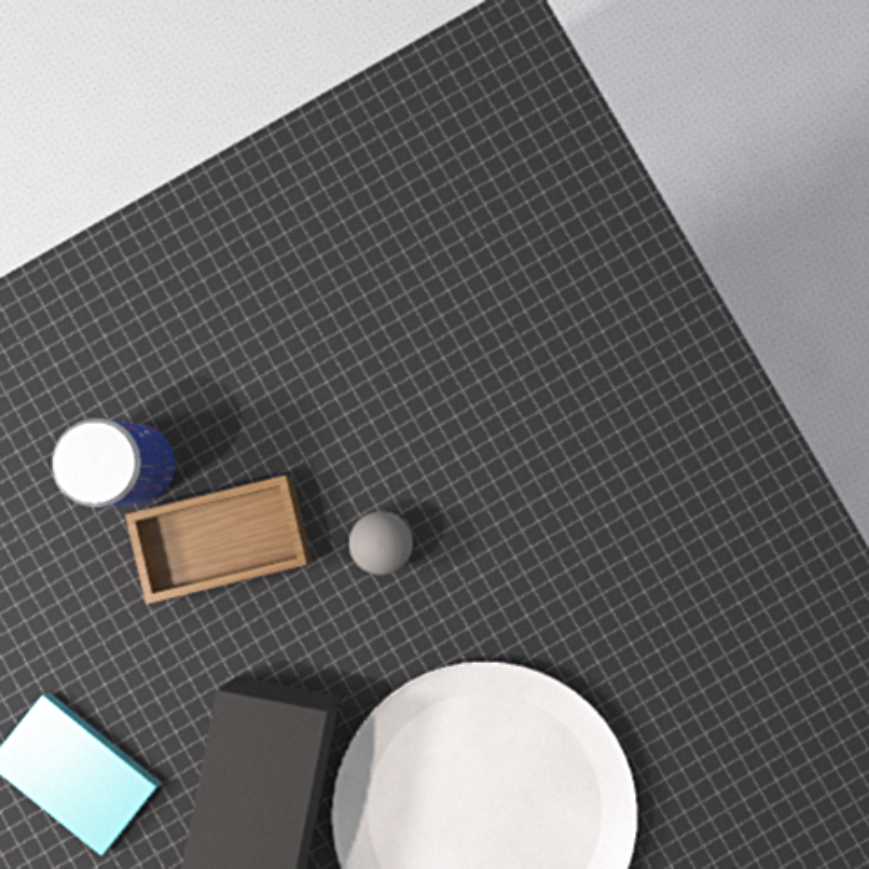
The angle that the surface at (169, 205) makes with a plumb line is 90 degrees.
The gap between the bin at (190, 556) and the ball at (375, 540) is 41 millimetres.
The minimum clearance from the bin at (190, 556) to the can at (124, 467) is 8 millimetres.
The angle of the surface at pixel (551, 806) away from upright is 90 degrees.
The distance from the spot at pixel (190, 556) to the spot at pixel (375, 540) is 183 millimetres.
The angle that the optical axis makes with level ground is 85 degrees.
